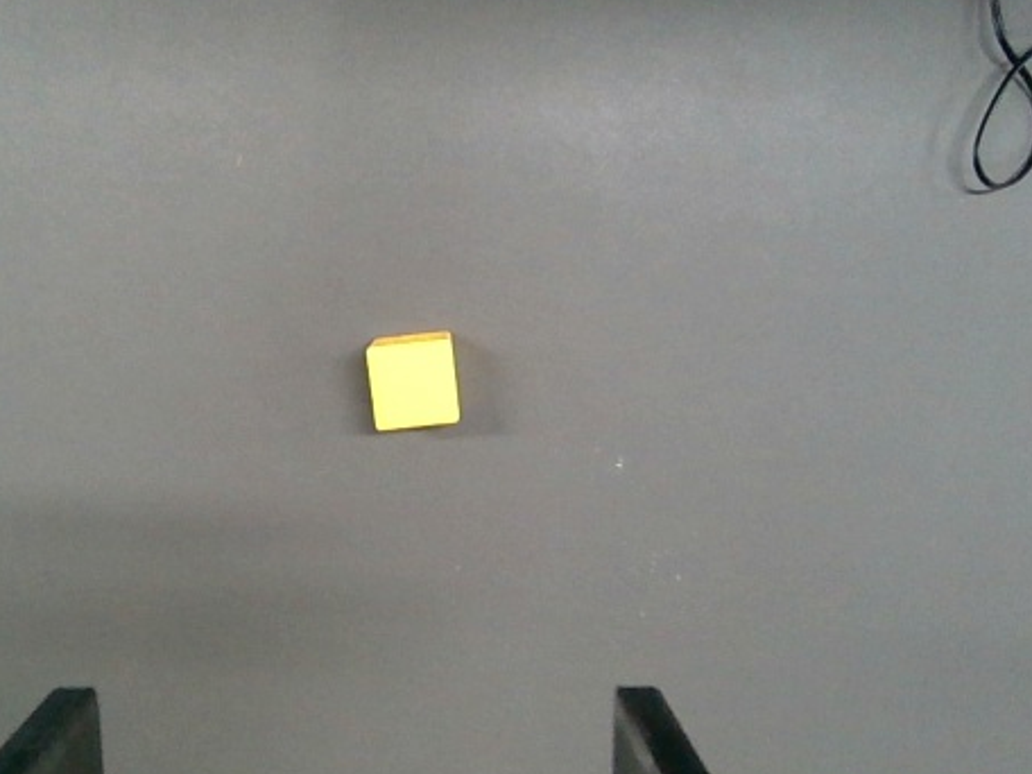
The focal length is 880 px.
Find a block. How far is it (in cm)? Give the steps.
Pixel: (415, 383)
Edges: (409, 336), (417, 426)
Span in pixels = √((417 − 409)² + (426 − 336)²) = 90 px
Physical span ≈ 5.4 cm
Depth = focal length × physical span ÷ span in pixels = 880 × 5.4 ÷ 90 = 52.8 cm
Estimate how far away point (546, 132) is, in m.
0.537
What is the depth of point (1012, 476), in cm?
56.0
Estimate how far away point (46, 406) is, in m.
0.583
